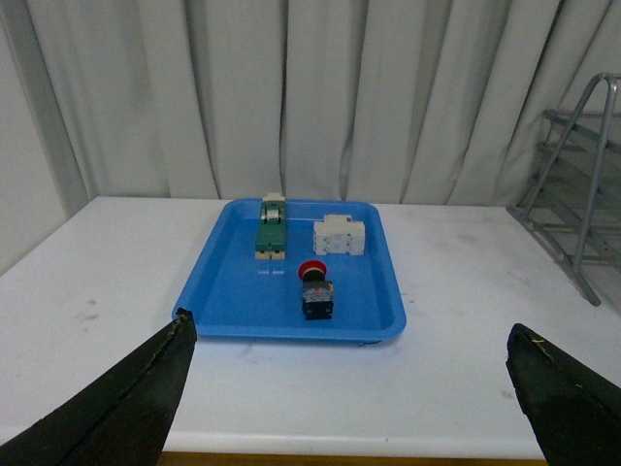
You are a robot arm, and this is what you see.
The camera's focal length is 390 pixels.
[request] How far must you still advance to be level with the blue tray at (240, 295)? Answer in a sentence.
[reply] The fingertips would come level with the blue tray at (240, 295) after a forward move of 325 mm.
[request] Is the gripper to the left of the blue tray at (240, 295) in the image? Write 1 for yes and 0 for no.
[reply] 0
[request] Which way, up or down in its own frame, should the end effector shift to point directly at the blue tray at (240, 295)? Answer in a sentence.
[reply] In the gripper frame, pointing straight at the blue tray at (240, 295) requires the gripper to move down.
